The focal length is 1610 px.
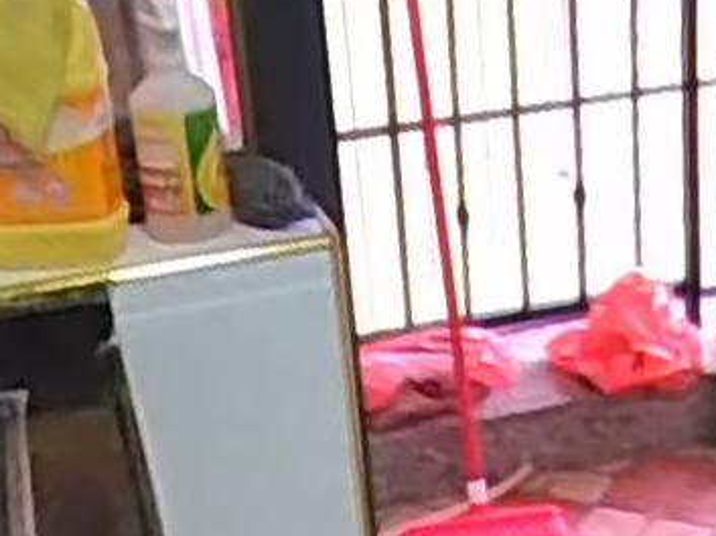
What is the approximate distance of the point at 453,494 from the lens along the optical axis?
2.734 meters

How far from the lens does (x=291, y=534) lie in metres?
1.480

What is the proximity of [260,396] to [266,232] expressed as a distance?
15.1 centimetres

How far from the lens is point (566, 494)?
2.773 metres

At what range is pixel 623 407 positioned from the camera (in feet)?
9.672

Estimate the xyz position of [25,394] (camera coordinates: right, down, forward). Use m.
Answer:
(-0.265, 0.102, 1.314)

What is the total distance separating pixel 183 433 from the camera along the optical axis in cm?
144.1

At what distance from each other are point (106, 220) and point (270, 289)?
0.517 feet

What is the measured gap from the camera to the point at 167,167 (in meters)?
1.459

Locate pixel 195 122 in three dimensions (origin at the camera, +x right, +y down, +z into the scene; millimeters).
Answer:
(-144, -129, 1458)

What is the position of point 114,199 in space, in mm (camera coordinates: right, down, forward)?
(-214, -60, 1449)

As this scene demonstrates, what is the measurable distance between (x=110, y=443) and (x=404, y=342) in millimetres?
1606

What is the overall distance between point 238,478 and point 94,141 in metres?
0.324

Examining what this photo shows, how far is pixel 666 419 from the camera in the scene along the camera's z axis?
291.2 centimetres

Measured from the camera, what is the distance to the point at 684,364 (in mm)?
2910

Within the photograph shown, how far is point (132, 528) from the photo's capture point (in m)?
1.098

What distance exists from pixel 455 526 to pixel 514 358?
1.439 feet
